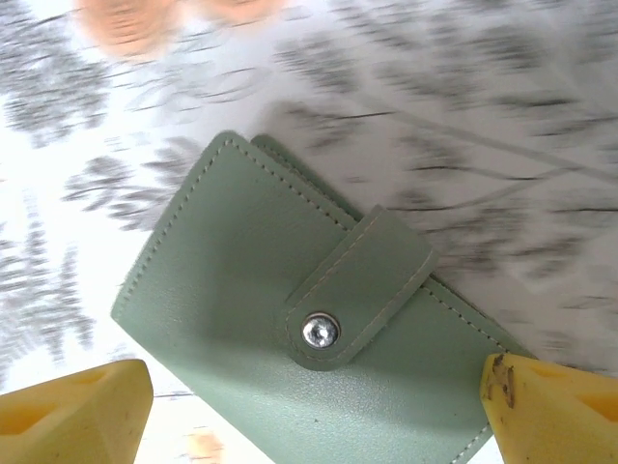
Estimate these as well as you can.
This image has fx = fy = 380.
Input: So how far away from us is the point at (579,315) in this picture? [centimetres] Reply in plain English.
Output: Along the camera's viewing axis, the point at (579,315) is 9.9 centimetres out.
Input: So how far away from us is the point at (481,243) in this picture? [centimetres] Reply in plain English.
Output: Along the camera's viewing axis, the point at (481,243) is 10.3 centimetres out.
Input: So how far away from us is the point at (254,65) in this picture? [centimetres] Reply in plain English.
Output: Along the camera's viewing axis, the point at (254,65) is 11.4 centimetres out.
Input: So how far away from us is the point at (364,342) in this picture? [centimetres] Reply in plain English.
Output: Along the camera's viewing axis, the point at (364,342) is 9.5 centimetres out.
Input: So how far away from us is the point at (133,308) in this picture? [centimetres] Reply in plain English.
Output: Along the camera's viewing axis, the point at (133,308) is 11.0 centimetres out.
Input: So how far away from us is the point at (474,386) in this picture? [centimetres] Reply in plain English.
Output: Along the camera's viewing axis, the point at (474,386) is 9.7 centimetres out.
